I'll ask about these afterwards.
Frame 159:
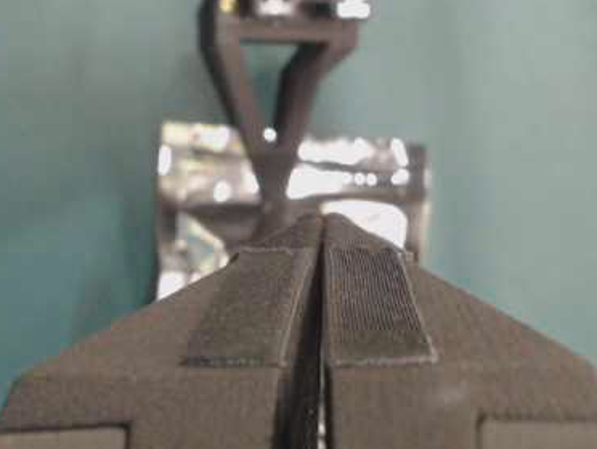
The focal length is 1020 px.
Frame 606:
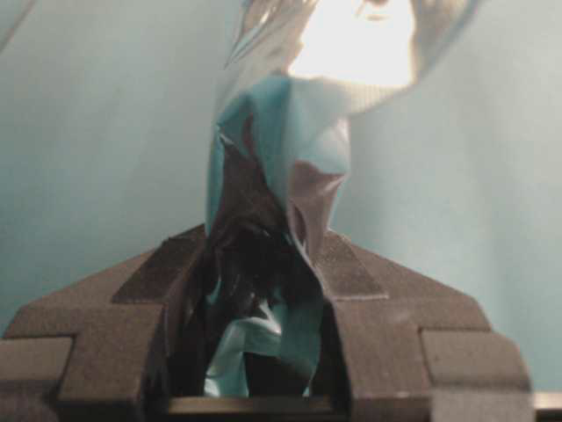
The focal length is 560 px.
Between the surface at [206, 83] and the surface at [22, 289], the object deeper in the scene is the surface at [206, 83].
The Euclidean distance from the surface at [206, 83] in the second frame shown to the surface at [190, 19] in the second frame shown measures 4.4cm.
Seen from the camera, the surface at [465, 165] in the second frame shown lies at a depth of 21.3cm.
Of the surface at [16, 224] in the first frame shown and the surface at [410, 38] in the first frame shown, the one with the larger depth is the surface at [410, 38] in the first frame shown.
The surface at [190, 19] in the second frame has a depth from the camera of 24.7cm.
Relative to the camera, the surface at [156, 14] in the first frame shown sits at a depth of 51.1cm.
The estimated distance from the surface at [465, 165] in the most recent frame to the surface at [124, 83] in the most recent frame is 13.4cm.
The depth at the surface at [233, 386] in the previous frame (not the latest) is 8.9cm.
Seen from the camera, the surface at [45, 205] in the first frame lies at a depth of 43.4cm.
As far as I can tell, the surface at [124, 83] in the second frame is 21.4cm from the camera.
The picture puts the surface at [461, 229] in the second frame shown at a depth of 19.2cm.
